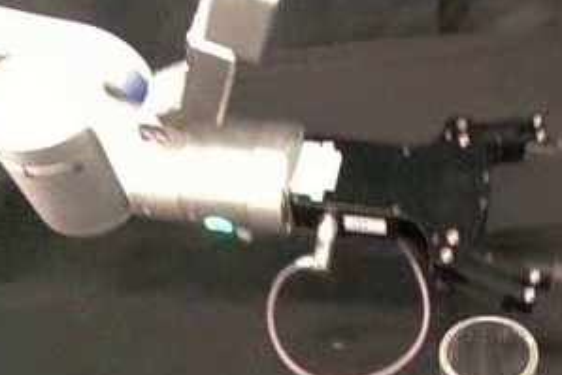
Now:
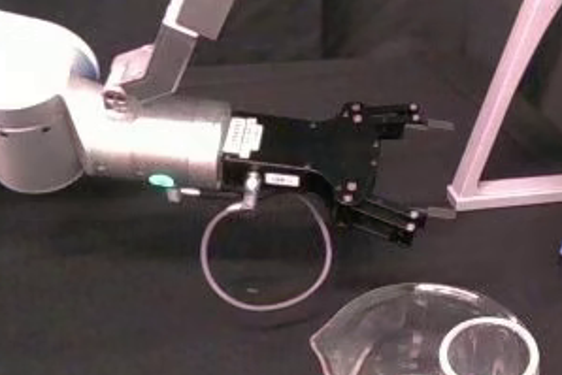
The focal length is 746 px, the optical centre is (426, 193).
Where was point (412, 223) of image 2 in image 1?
[531, 288]
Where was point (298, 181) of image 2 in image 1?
[386, 227]
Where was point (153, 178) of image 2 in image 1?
[209, 221]
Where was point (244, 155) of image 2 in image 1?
[316, 196]
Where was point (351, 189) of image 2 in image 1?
[452, 241]
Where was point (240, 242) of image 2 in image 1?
[329, 277]
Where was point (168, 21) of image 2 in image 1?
[194, 38]
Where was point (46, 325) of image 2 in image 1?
out of view
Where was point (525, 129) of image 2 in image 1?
out of view
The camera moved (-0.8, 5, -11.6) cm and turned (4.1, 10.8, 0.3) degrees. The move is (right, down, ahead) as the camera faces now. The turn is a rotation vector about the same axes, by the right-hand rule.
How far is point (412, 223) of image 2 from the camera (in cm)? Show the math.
In image 1: (531, 288)
Lens distortion: small
Corrected for the turn = (531, 288) rotated by (-4.1, -10.8, -0.3) degrees = (391, 342)
Parallax in y = 342 - 223 = 119 px
Pixels from centre = 342 - 193 = 149 px
Depth = (focal length · move down - pixels from centre · move ahead) / parallax = (746 · 5 - 149 · (-11.6)) / 119 = (3730 - (-1728.4)) / 119 = 5458.4 / 119 = 45.9 cm
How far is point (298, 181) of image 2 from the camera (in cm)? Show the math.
In image 1: (386, 227)
Lens distortion: small
Corrected for the turn = (386, 227) rotated by (-4.1, -10.8, -0.3) degrees = (241, 283)
Parallax in y = 283 - 181 = 102 px
Pixels from centre = 283 - 193 = 90 px
Depth = (focal length · move down - pixels from centre · move ahead) / parallax = (746 · 5 - 90 · (-11.6)) / 102 = (3730 - (-1044)) / 102 = 4774 / 102 = 46.8 cm
